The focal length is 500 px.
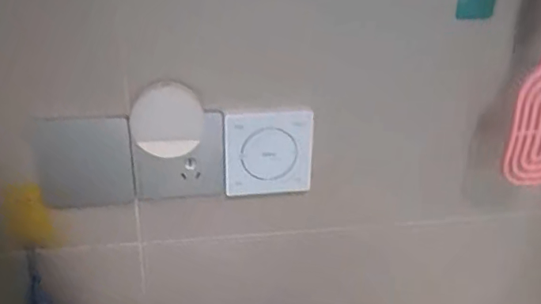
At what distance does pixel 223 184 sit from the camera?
49.9cm

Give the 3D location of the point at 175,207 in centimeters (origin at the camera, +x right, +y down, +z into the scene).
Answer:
(-9.7, 5.7, 51.0)

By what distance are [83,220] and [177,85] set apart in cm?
17.3

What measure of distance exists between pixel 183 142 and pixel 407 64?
0.924 ft

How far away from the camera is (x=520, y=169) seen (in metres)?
0.493

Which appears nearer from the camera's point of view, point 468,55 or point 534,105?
point 534,105

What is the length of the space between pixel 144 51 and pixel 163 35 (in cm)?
4.4

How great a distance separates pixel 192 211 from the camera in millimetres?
515

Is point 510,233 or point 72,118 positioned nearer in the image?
point 72,118

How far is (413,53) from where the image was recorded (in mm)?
536

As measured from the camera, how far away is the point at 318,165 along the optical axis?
2.706 feet

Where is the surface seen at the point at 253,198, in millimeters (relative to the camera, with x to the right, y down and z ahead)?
(-18, 48, 513)

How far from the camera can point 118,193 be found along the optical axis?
48.7 cm

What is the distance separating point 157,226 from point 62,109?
149 millimetres

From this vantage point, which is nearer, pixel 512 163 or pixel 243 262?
pixel 512 163

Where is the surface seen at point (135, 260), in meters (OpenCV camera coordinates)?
(-0.145, 0.117, 0.534)

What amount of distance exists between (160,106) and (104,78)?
0.177 feet

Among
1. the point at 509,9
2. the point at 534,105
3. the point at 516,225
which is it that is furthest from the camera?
the point at 516,225

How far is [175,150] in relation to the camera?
458mm

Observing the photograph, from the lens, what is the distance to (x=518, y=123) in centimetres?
46.8

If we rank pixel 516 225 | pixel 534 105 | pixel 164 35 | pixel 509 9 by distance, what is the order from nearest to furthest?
1. pixel 164 35
2. pixel 534 105
3. pixel 509 9
4. pixel 516 225

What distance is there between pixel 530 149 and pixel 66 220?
0.466 metres

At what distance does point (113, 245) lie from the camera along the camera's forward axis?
0.518 metres
